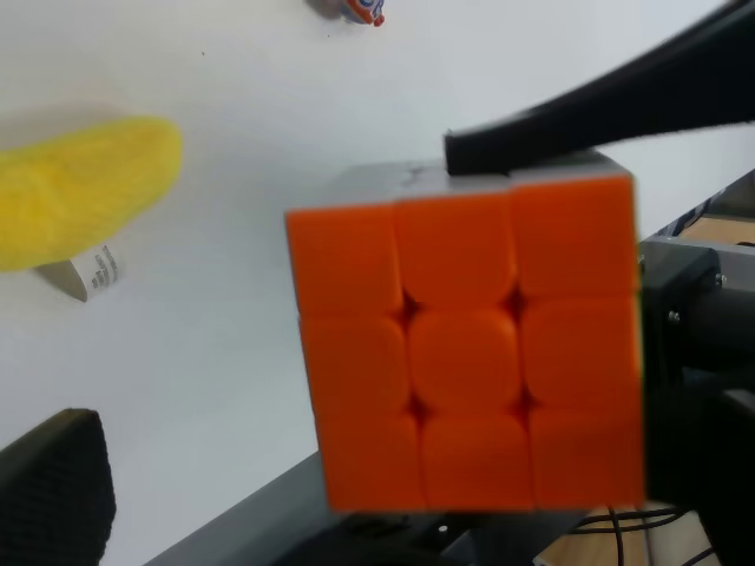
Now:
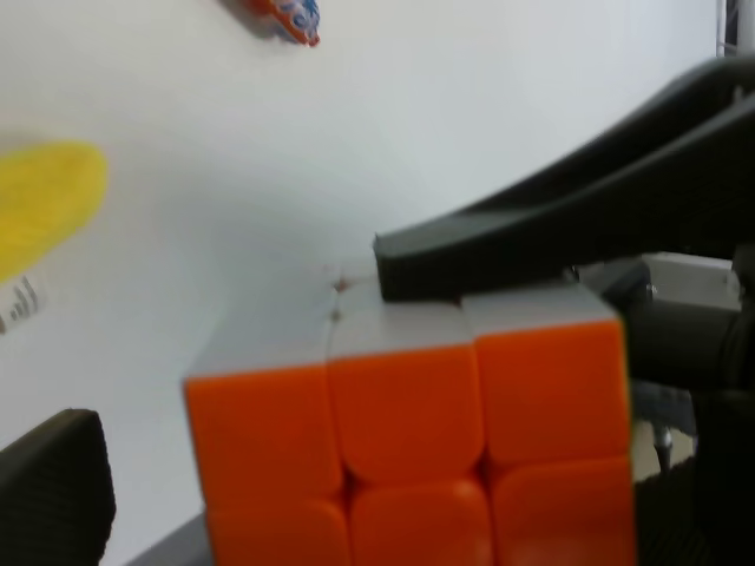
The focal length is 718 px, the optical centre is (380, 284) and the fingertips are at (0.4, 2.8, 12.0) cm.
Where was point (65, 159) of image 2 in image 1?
[145, 132]
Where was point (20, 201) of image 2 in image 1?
[104, 171]
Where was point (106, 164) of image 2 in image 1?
[182, 139]
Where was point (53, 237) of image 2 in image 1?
[133, 207]
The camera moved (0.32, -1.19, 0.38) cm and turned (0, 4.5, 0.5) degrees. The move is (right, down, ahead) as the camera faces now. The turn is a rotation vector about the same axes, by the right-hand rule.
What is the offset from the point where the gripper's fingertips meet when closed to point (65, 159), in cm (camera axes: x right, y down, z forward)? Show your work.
Match in image 1: (145, 132)
Lens distortion: small
Without the rotation = (145, 132) rotated by (0, -4.5, -0.5) degrees = (79, 130)
Shift in y = 130 - 159 = -29 px
Pixels from centre = 130 - 284 = -154 px
Depth = (focal length × move down - pixels from centre × move ahead) / shift = (718 × (-1.19) - (-154) × 0.38) / (-29) = (-854.42 - (-58.52)) / (-29) = -795.9 / (-29) = 27.4 cm
Right of the camera = (x - centre x) × depth / focal length = (65 - 380) × 27.4 / 718 = -12.0 cm
Down from the camera = (y - centre y) × depth / focal length = (159 - 284) × 27.4 / 718 = -4.8 cm
Offset = (right, down, depth) - fingertips = (-12.0, -4.8, 27.4) - (0.4, 2.8, 12.0) = (-12.4, -7.6, 15.4) cm
Would the fingertips close on that exact spot? no
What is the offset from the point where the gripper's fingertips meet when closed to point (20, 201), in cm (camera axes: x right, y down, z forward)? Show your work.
Match in image 1: (104, 171)
Lens distortion: small
Without the rotation = (104, 171) rotated by (0, -4.5, -0.5) degrees = (36, 170)
Shift in y = 170 - 201 = -31 px
Pixels from centre = 170 - 284 = -114 px
Depth = (focal length × move down - pixels from centre × move ahead) / shift = (718 × (-1.19) - (-114) × 0.38) / (-31) = (-854.42 - (-43.32)) / (-31) = -811.1 / (-31) = 26.2 cm
Right of the camera = (x - centre x) × depth / focal length = (20 - 380) × 26.2 / 718 = -13.1 cm
Down from the camera = (y - centre y) × depth / focal length = (201 - 284) × 26.2 / 718 = -3.0 cm
Offset = (right, down, depth) - fingertips = (-13.1, -3.0, 26.2) - (0.4, 2.8, 12.0) = (-13.5, -5.8, 14.2) cm
Would the fingertips close on that exact spot? no
